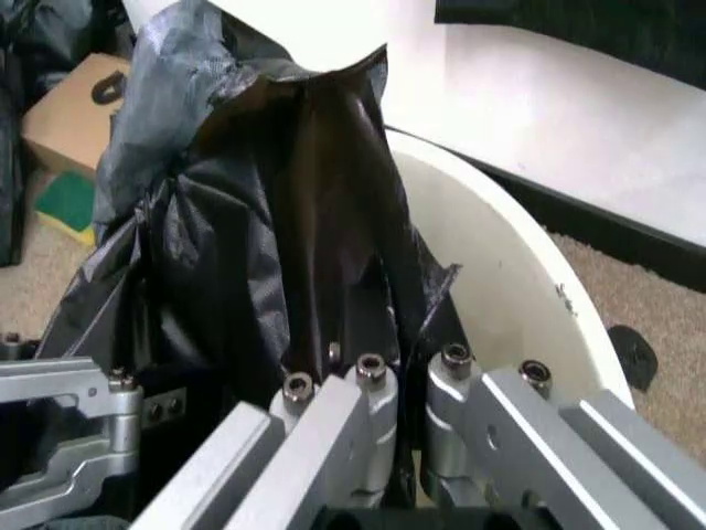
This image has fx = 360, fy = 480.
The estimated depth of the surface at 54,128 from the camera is 56.8 cm.
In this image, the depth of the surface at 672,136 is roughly 38.8 cm.
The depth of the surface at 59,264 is 50.8 cm.
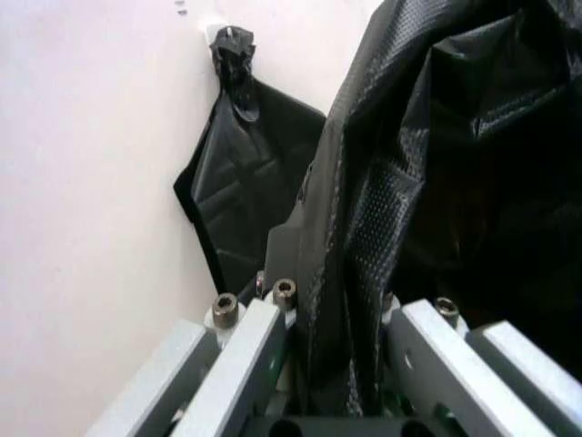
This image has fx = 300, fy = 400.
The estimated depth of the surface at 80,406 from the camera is 36.4 cm.
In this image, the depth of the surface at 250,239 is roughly 48.0 cm.
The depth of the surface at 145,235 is 42.3 cm.
